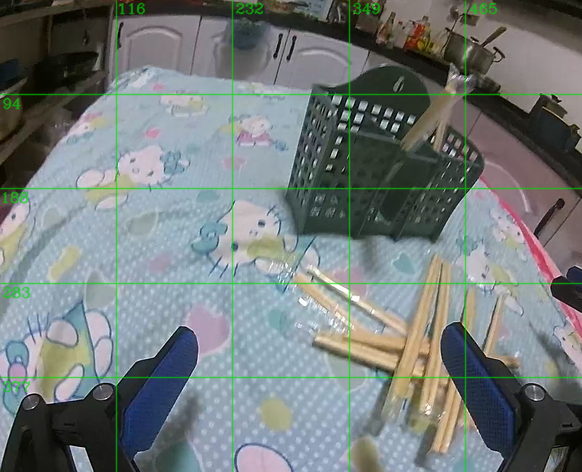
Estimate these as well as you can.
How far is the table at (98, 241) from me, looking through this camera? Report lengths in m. 0.206
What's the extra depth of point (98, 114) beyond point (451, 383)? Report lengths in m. 0.199
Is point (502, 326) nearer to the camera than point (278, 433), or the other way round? point (278, 433)
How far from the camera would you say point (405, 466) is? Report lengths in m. 0.132
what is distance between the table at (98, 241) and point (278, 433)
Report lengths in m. 0.194
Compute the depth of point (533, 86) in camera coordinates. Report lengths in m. 0.876
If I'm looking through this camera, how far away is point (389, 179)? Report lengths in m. 0.252
